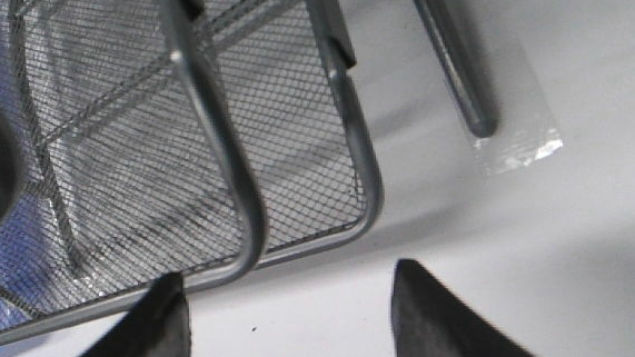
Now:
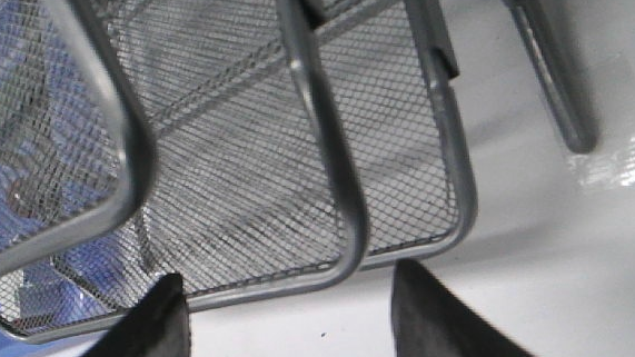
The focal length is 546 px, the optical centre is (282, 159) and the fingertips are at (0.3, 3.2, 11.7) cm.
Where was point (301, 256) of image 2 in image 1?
[208, 252]
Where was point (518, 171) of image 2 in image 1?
[427, 157]
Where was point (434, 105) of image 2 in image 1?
[334, 93]
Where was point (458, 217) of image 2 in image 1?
[366, 204]
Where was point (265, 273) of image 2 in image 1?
[174, 270]
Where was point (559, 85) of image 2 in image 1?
[461, 71]
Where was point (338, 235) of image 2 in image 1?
[239, 228]
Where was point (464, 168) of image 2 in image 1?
[367, 155]
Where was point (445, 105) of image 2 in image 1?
[344, 93]
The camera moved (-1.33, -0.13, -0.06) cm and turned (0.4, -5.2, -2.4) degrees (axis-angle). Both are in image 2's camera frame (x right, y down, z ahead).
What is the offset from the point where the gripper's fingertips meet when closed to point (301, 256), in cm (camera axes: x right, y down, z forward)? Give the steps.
In image 1: (208, 252)
Lens distortion: small
Corrected for the turn = (208, 252) rotated by (-0.4, 5.2, 2.4) degrees = (254, 253)
Disparity in x = 254 - 301 = -47 px
Pixels from centre = 254 - 282 = -28 px
Depth = (focal length · move right - pixels from centre · move ahead) / disparity = (546 · (-1.33) - (-28) · (-0.06)) / (-47) = (-726.18 - 1.68) / (-47) = -727.86 / (-47) = 15.5 cm
Right of the camera = (x - centre x) · depth / focal length = (301 - 282) · 15.5 / 546 = 0.5 cm
Down from the camera = (y - centre y) · depth / focal length = (256 - 159) · 15.5 / 546 = 2.8 cm
From the fingertips = (right, down, depth) - fingertips = (0.5, 2.8, 15.5) - (0.3, 3.2, 11.7) = (0.2, -0.4, 3.8) cm
Would closing now pinch that exact spot? no
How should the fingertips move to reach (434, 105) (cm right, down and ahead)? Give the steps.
In image 1: (334, 93)
Lens distortion: small
Corrected for the turn = (334, 93) rotated by (-0.4, 5.2, 2.4) degrees = (387, 99)
Disparity in x = 387 - 434 = -47 px
Pixels from centre = 387 - 282 = 105 px
Depth = (focal length · move right - pixels from centre · move ahead) / disparity = (546 · (-1.33) - 105 · (-0.06)) / (-47) = (-726.18 - (-6.3)) / (-47) = -719.88 / (-47) = 15.3 cm
Right of the camera = (x - centre x) · depth / focal length = (434 - 282) · 15.3 / 546 = 4.3 cm
Down from the camera = (y - centre y) · depth / focal length = (105 - 159) · 15.3 / 546 = -1.5 cm
From the fingertips = (right, down, depth) - fingertips = (4.3, -1.5, 15.3) - (0.3, 3.2, 11.7) = (4.0, -4.7, 3.6) cm
Would closing now pinch that exact spot? no
